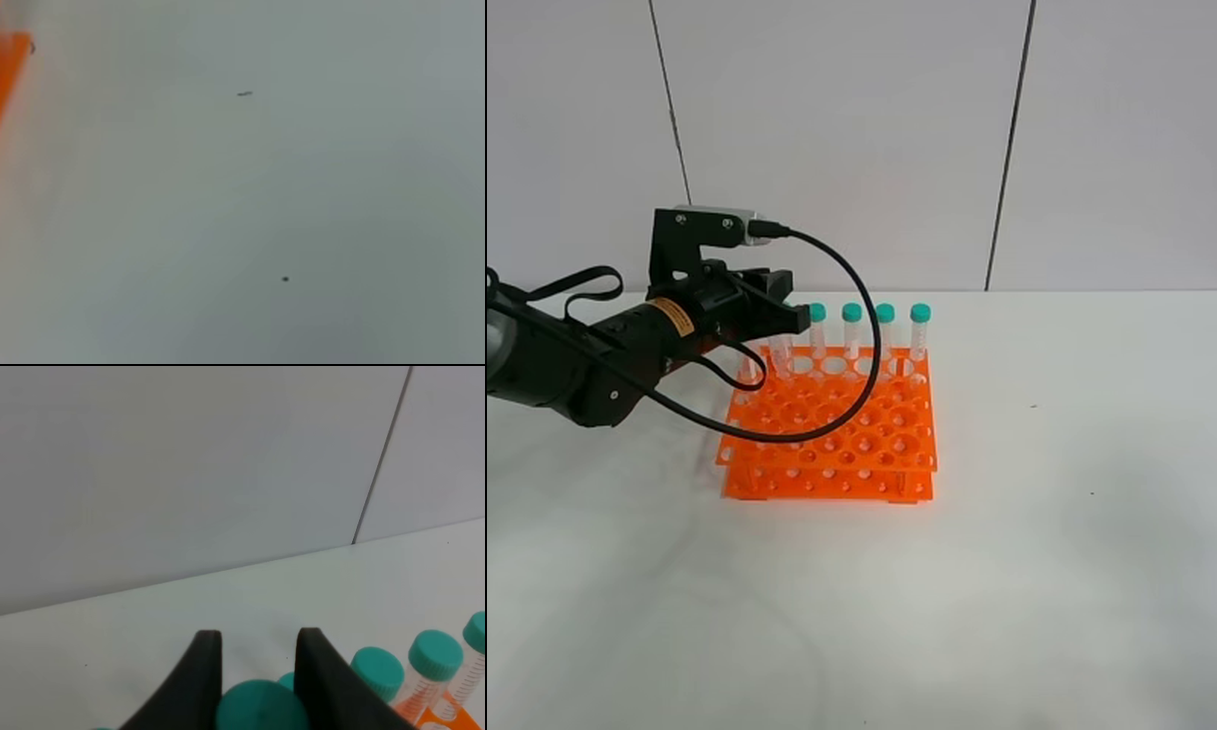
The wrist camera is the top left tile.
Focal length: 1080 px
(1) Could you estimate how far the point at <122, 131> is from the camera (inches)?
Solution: 21.5 in
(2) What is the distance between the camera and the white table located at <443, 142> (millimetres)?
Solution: 529 mm
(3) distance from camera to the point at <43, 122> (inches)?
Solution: 21.9 in
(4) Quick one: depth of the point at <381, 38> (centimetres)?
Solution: 58.5 cm
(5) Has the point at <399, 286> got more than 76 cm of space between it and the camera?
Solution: Nope
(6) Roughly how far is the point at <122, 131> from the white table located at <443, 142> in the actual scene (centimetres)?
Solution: 16.0 cm
